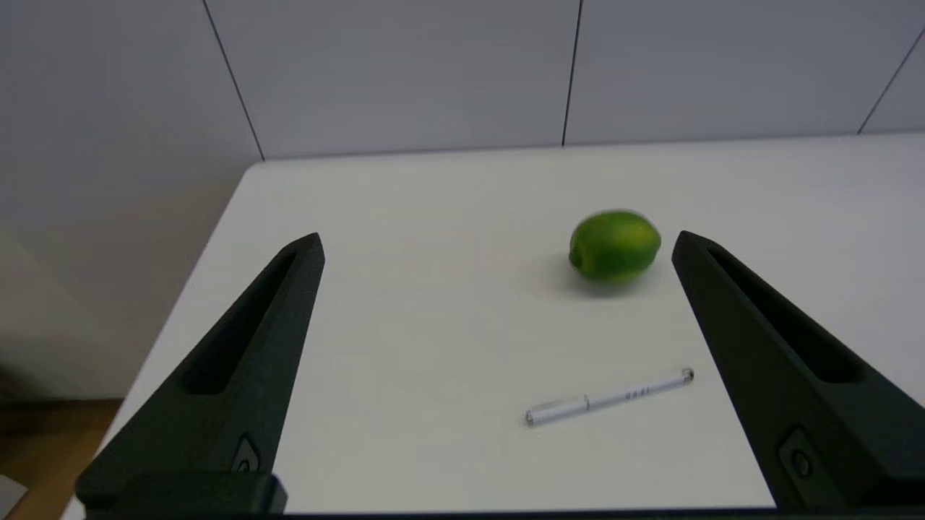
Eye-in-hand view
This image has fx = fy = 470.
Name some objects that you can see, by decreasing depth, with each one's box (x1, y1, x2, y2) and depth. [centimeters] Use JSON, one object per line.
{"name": "green lime", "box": [569, 210, 661, 282], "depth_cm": 40.4}
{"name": "white pen", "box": [525, 368, 694, 427], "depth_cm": 34.9}

